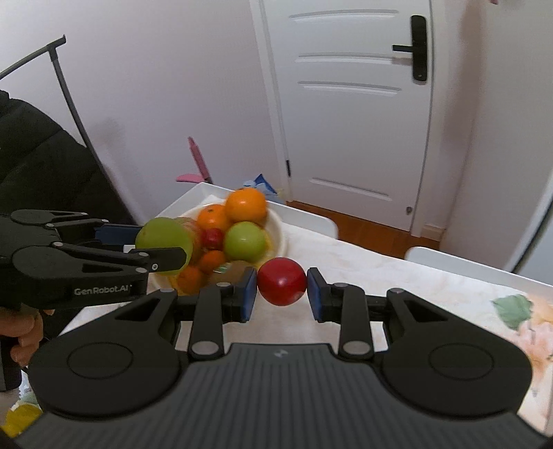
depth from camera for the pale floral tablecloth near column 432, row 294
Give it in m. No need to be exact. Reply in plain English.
The pale floral tablecloth near column 432, row 294 lies at roughly 0.27 m from the camera.
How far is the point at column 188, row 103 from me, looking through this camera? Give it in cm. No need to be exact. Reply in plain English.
The camera is separated from the point at column 188, row 103 by 89 cm.
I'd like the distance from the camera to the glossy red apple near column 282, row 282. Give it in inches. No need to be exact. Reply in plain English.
From the viewpoint of this photo, the glossy red apple near column 282, row 282 is 5 in away.
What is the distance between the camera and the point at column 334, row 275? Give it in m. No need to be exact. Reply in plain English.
The camera is separated from the point at column 334, row 275 by 0.32 m.
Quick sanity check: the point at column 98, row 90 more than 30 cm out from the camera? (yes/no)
Yes.
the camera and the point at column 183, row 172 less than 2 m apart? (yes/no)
Yes.
